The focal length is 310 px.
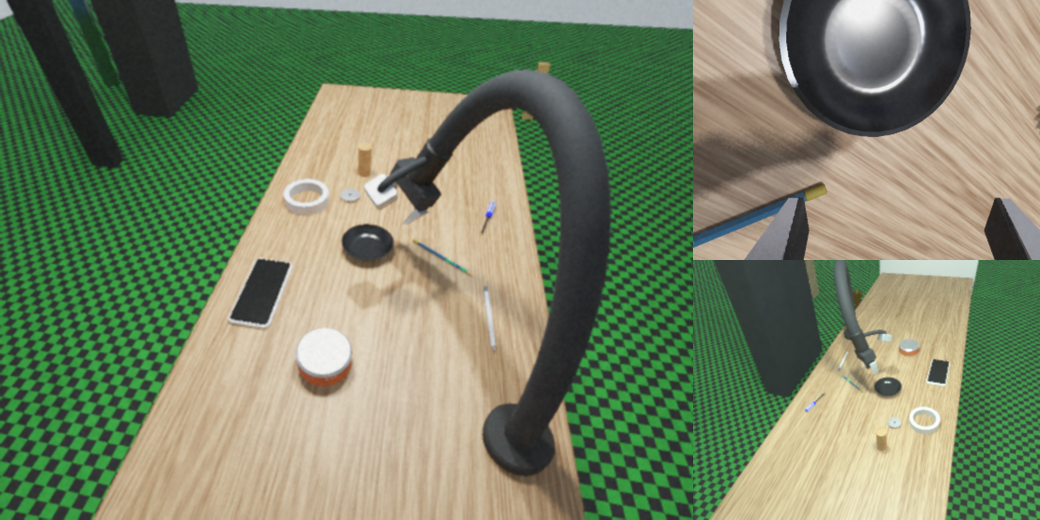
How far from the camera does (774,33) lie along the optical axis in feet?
0.526

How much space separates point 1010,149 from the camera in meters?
0.240

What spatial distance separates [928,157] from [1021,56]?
94 mm

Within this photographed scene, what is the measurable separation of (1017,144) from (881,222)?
0.121m

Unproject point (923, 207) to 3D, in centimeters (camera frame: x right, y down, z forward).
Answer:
(4.4, 5.9, 23.4)

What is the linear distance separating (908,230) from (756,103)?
0.146m

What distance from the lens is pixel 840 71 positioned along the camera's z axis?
0.173 metres

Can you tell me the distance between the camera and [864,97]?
18.2cm

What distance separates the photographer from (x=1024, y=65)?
0.216 meters

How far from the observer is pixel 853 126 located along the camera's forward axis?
0.172 m

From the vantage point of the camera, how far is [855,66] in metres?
0.175

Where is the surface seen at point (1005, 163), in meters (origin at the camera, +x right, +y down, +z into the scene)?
(0.111, 0.027, 0.244)

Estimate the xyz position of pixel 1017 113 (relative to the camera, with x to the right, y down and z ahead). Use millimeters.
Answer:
(113, -12, 230)

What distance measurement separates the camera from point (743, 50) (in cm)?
15.9

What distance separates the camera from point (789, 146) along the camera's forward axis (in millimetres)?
184
